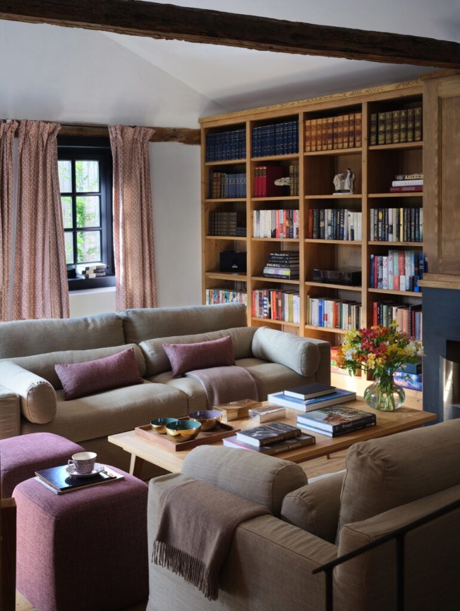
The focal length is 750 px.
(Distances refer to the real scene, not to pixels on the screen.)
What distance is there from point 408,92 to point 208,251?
8.61 ft

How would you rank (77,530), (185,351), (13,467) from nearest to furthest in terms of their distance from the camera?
(77,530) → (13,467) → (185,351)

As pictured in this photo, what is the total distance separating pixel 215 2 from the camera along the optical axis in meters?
4.98

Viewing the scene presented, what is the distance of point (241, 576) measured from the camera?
2047mm

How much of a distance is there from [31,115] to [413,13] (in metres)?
3.06

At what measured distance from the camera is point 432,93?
475 centimetres

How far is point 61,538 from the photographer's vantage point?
8.81 feet

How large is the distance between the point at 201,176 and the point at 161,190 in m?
0.45

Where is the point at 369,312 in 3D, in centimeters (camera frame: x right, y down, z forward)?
(105, 6, 560)

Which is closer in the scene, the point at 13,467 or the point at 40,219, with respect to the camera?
the point at 13,467

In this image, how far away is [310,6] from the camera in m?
4.70

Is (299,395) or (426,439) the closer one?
(426,439)

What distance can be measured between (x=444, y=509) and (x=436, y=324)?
3337mm

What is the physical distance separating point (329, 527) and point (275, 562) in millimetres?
217

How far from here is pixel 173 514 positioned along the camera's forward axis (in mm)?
2236

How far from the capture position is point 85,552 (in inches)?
108

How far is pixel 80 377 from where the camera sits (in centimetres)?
430

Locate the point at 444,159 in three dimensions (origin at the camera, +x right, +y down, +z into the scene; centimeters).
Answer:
(137, -93, 476)

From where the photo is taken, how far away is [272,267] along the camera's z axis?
255 inches

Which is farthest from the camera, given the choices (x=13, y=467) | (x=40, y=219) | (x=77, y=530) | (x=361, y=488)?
(x=40, y=219)

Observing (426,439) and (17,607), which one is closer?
(426,439)

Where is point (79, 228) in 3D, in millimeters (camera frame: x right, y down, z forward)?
(-1312, -676, 6527)

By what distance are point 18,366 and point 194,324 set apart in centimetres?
136
